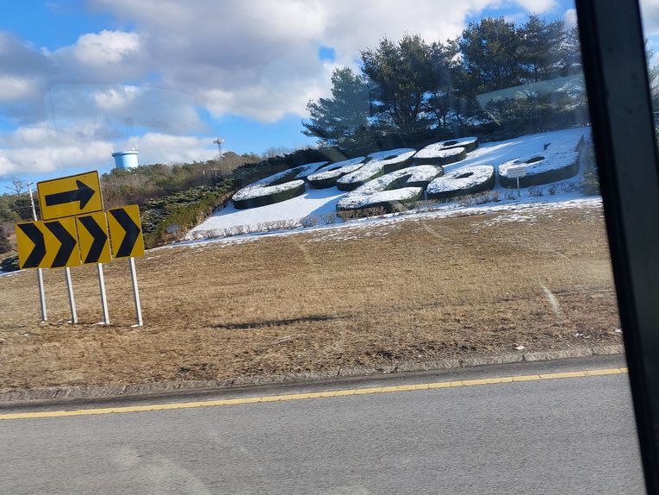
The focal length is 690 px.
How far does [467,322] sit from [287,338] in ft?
7.73

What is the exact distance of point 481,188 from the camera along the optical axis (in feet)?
72.7

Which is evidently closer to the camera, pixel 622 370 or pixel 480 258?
pixel 622 370

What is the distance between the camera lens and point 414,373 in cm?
680

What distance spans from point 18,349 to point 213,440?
5892mm

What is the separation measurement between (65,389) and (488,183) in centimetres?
1667

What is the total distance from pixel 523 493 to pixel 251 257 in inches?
687

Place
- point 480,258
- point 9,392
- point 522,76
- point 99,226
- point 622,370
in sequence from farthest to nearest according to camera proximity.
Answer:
point 480,258
point 99,226
point 9,392
point 622,370
point 522,76

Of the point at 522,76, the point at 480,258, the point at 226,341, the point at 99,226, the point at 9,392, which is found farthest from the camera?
the point at 480,258

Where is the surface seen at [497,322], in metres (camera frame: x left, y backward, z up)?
(-2.12, -8.60, -0.95)

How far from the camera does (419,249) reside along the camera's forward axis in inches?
708

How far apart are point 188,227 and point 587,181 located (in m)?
26.8

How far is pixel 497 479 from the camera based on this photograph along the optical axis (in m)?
4.00

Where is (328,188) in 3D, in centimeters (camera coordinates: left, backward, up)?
(3, -2736, 235)

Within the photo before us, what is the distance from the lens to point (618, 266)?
147cm

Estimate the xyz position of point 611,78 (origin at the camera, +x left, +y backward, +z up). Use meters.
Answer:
(-0.58, -1.41, 0.35)

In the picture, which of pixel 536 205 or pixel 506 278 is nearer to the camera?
pixel 506 278

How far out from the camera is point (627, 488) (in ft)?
12.2

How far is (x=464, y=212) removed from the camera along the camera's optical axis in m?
21.6

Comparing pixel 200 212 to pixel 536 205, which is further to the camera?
pixel 200 212

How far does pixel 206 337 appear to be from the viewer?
9.76m

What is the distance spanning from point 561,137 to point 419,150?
527 inches

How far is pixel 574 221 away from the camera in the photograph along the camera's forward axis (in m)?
14.9
